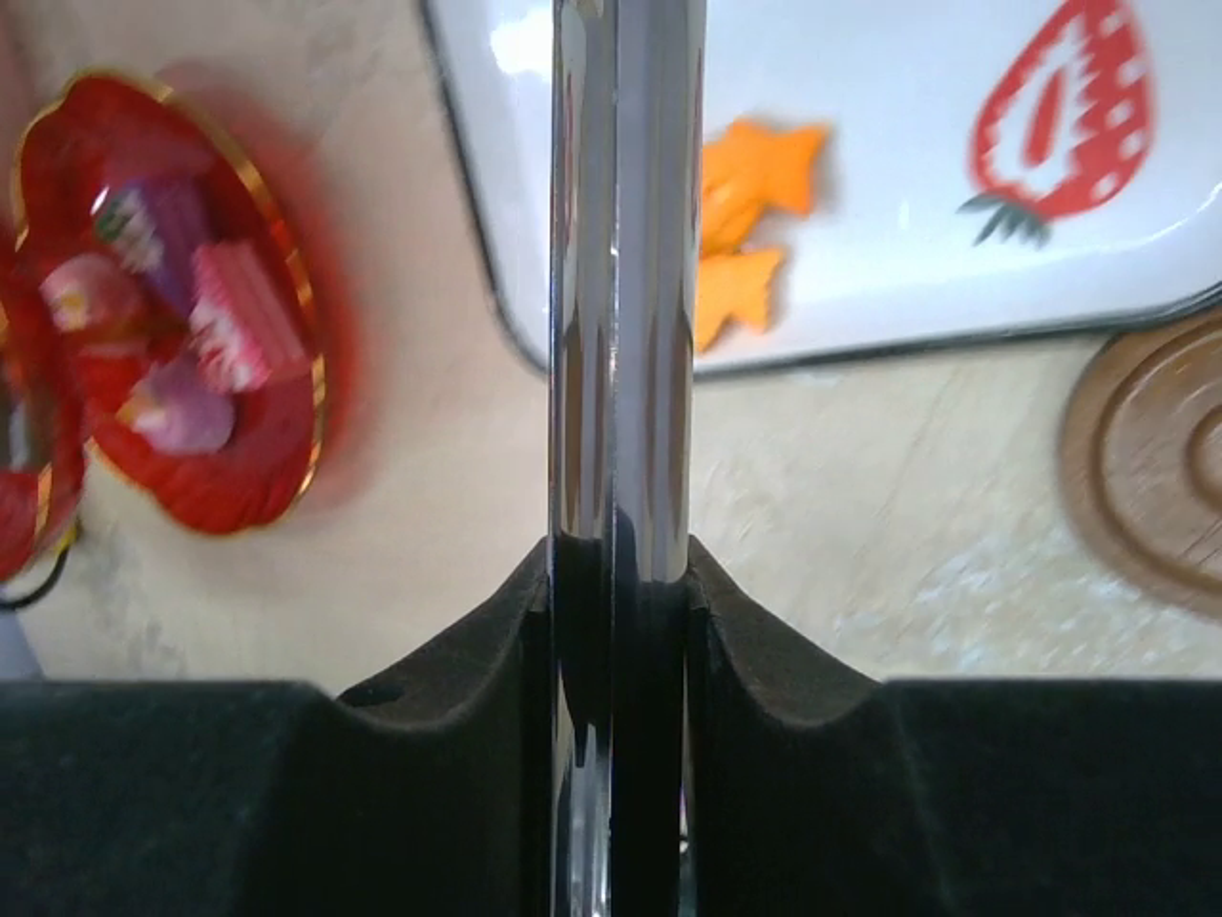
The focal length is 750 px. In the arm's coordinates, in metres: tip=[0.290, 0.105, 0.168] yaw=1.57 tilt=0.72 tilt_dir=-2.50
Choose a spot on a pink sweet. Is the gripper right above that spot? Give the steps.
Pink sweet: at (249, 344)
Going straight down, the gripper lands at: (814, 389)
Error right in the image ~ -0.261 m
Error up in the image ~ 0.004 m
Image right, in the arm's axes = (cos(yaw), sin(yaw)) = (cos(1.57), sin(1.57)) = (0.001, 1.000)
Image up, in the arm's axes = (-sin(yaw), cos(yaw)) = (-1.000, 0.001)
Move = error right * image right + error up * image up = -0.261 * (0.001, 1.000) + 0.004 * (-1.000, 0.001) = (-0.004, -0.261) m
New position = tip + move = (0.290, 0.105) + (-0.004, -0.261) = (0.286, -0.156) m
Distance to move = sqrt((-0.004)**2 + (-0.261)**2) = 0.261 m
Lined up (within 0.02 m)? 0.261 >= 0.02, so no
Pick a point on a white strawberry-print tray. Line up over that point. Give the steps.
White strawberry-print tray: at (1020, 170)
Going straight down, the gripper lands at: (814, 389)
Error right in the image ~ 0.058 m
Error up in the image ~ 0.074 m
Image right, in the arm's axes = (cos(yaw), sin(yaw)) = (cos(1.57), sin(1.57)) = (0.001, 1.000)
Image up, in the arm's axes = (-sin(yaw), cos(yaw)) = (-1.000, 0.001)
Move = error right * image right + error up * image up = 0.058 * (0.001, 1.000) + 0.074 * (-1.000, 0.001) = (-0.074, 0.058) m
New position = tip + move = (0.290, 0.105) + (-0.074, 0.058) = (0.216, 0.163) m
Distance to move = sqrt((-0.074)**2 + 0.058**2) = 0.094 m
Lined up before moving (within 0.02 m)? 0.094 >= 0.02, so no
